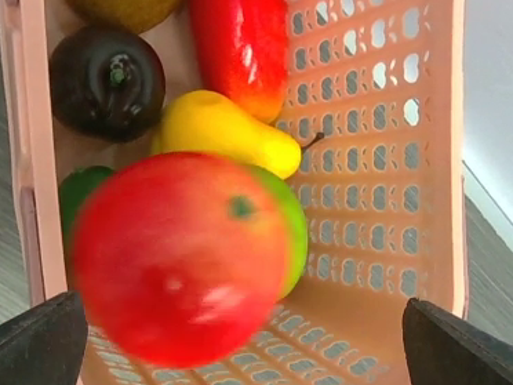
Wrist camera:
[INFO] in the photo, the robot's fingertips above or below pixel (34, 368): above
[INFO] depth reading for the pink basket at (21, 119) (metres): 0.170
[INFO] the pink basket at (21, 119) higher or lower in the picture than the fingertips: higher
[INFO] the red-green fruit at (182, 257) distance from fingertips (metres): 0.053
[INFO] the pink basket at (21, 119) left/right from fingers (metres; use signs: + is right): -0.071
